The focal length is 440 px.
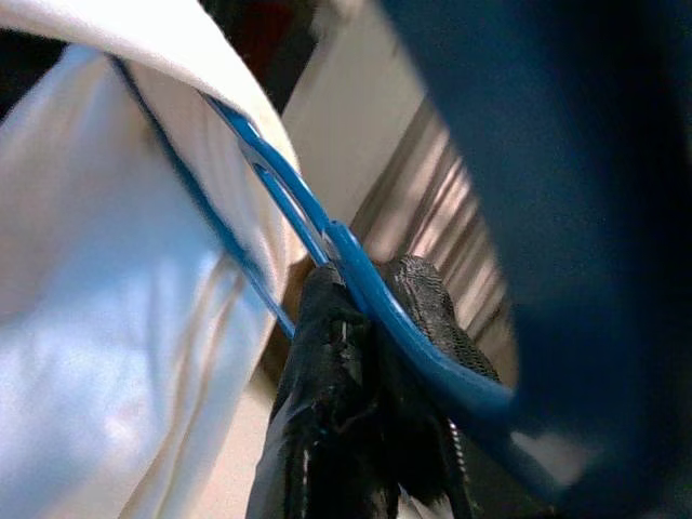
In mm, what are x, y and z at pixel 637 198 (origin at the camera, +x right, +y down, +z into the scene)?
(33, -7, 50)

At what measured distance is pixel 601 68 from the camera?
0.159 ft

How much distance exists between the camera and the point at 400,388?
6.2 cm

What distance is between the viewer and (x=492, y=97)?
57mm

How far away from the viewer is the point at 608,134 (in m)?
0.049

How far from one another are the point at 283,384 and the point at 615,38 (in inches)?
2.46

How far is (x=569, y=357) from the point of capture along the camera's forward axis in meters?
0.059

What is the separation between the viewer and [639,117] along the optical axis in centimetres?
4.7

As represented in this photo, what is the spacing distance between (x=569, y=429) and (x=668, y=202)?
0.032 metres

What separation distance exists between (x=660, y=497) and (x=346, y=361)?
41mm

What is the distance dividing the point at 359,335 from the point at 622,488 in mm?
39

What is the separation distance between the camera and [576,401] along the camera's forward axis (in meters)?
0.059

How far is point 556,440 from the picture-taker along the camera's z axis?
0.061 meters

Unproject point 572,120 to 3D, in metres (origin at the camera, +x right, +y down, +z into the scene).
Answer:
(0.027, -0.016, 0.051)

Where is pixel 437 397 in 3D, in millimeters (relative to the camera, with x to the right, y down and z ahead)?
(13, 20, 61)

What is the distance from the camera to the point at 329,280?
3.26 inches

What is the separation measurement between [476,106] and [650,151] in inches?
0.84
